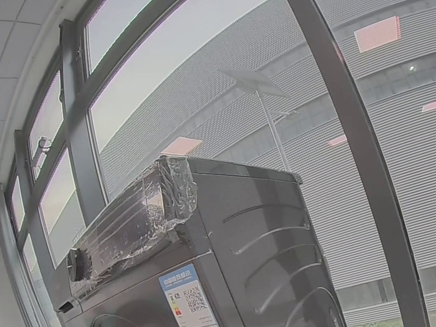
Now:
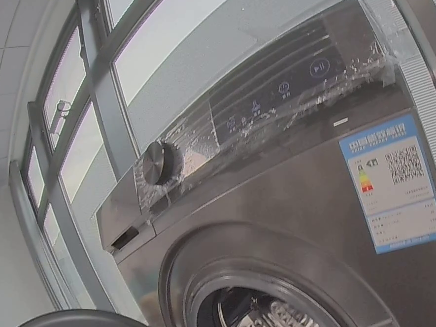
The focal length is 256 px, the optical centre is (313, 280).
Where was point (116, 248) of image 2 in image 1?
[61, 311]
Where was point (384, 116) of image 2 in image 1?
[177, 264]
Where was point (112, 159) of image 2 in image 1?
[82, 206]
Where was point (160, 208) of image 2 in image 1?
[81, 295]
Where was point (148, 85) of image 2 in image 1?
[120, 133]
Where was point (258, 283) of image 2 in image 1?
out of view
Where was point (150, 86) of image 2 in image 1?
[118, 139]
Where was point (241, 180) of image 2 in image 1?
[118, 291]
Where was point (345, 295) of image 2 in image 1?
out of view
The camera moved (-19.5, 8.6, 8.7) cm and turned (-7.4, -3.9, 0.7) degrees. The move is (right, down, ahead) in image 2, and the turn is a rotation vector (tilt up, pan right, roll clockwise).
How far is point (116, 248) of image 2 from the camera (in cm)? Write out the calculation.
Match in image 1: (61, 311)
Lens distortion: too large to triangulate
Depth by eye ≈ 43.4 cm
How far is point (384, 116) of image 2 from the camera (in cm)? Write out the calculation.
Match in image 1: (177, 264)
Lens distortion: too large to triangulate
Depth by eye ≈ 18.9 cm
